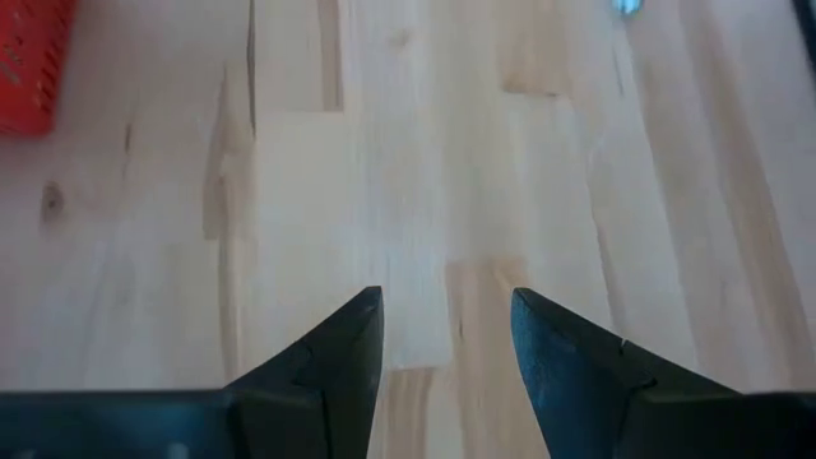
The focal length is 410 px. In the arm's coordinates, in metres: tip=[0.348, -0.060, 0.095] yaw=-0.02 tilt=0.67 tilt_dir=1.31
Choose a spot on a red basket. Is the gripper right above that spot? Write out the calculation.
Red basket: pixel (35, 72)
Spot straight below the gripper: (399, 330)
Gap right in the picture ≈ -0.150 m
Gap up in the picture ≈ 0.094 m
Picture right, in the arm's axes = (cos(yaw), sin(yaw)) = (cos(-0.02), sin(-0.02)) = (1.000, -0.020)
Picture up, in the arm's axes = (-sin(yaw), cos(yaw)) = (0.020, 1.000)
Move = gap right · picture right + gap up · picture up = -0.150 · (1.000, -0.020) + 0.094 · (0.020, 1.000) = (-0.148, 0.097) m
Goal = tip + move = (0.348, -0.060) + (-0.148, 0.097) = (0.200, 0.037) m
Length of the move = √((-0.148)² + 0.097²) = 0.177 m
Lined up (within 0.02 m)? 0.177 ≥ 0.02, so no
